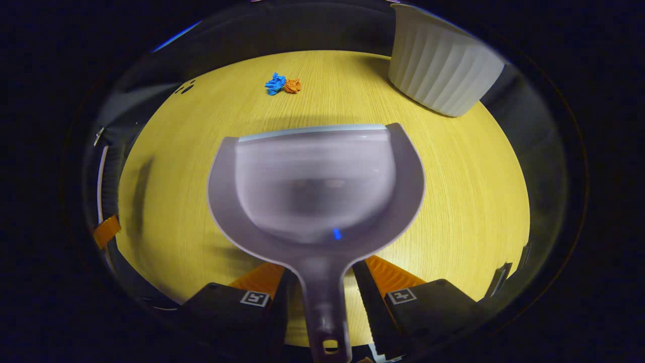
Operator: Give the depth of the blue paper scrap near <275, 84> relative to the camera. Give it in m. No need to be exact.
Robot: 0.20 m.
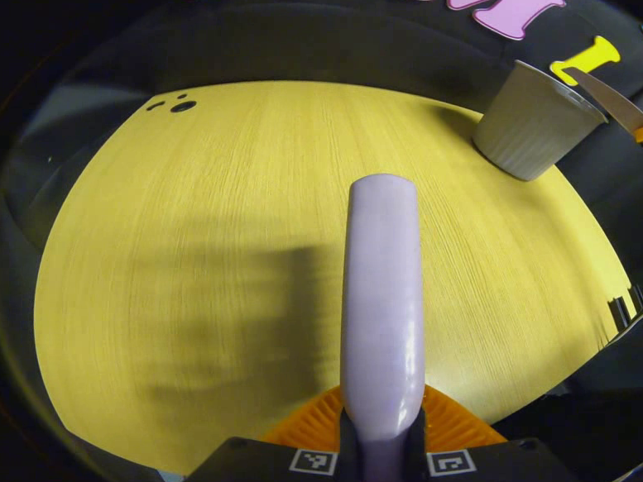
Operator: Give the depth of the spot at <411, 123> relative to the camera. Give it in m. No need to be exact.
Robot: 0.41 m.
